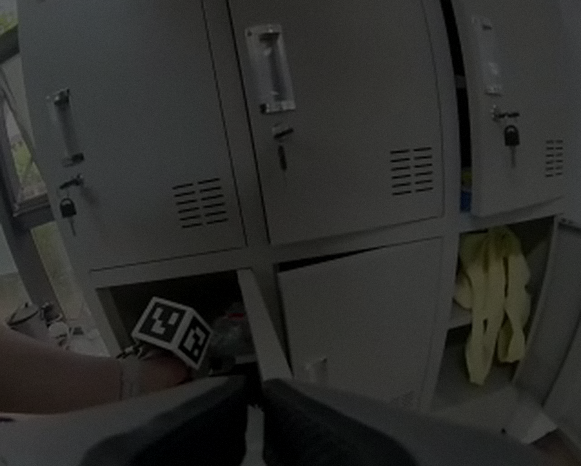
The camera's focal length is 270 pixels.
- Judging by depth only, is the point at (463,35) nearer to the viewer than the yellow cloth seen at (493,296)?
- Yes
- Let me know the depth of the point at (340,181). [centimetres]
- About 35.7 centimetres
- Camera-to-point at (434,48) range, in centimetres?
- About 32.6 centimetres
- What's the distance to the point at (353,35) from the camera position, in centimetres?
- About 30.8 centimetres
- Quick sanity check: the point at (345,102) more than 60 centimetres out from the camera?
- No
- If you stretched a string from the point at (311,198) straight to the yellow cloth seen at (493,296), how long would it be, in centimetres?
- About 48.4 centimetres
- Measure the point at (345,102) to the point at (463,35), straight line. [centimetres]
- About 19.7 centimetres
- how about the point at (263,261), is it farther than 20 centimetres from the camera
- Yes
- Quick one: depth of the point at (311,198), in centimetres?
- About 35.8 centimetres
